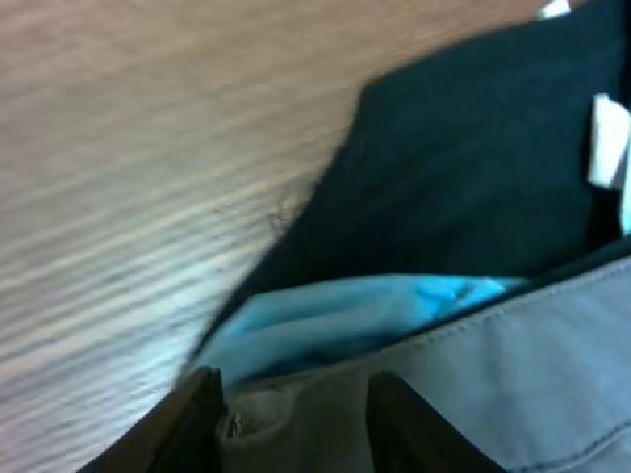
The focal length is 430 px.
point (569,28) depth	15.5 centimeters
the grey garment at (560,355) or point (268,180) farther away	point (268,180)
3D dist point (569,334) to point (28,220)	17.0 centimeters
